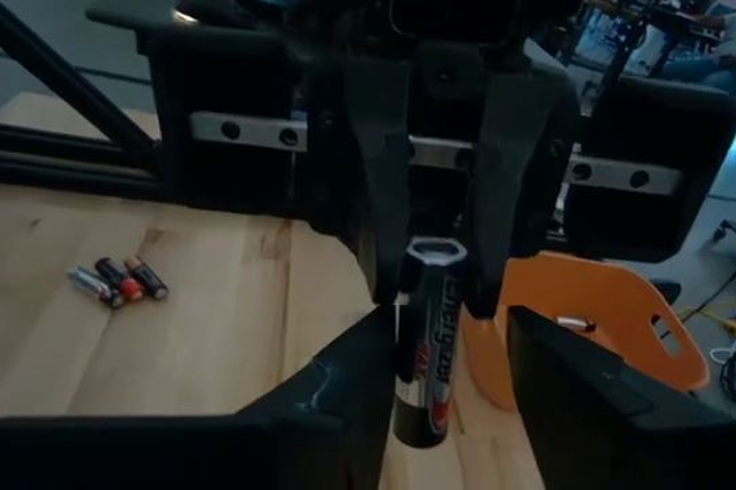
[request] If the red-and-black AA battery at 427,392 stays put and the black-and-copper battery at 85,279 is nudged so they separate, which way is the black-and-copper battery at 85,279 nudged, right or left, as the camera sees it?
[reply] Left.
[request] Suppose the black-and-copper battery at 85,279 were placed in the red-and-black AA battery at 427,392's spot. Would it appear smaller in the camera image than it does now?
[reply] No.
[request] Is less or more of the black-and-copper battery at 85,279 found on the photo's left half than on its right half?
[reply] More.
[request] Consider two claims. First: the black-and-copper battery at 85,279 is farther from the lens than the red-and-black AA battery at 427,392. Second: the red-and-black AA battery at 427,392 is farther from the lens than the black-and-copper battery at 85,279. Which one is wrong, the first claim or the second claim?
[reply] The second claim.
